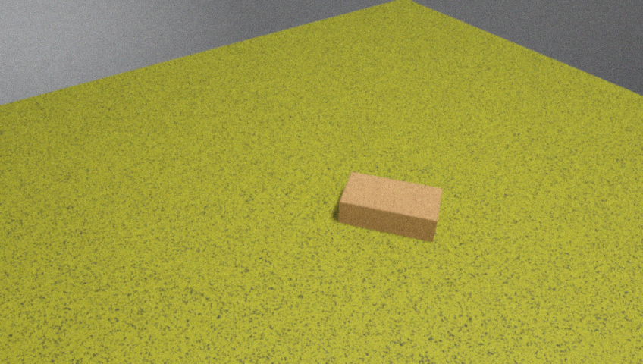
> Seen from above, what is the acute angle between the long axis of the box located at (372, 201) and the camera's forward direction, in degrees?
73°
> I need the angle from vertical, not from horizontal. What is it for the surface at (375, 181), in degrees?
90°
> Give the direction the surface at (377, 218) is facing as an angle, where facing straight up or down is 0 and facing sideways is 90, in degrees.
90°
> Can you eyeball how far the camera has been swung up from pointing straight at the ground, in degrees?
50°
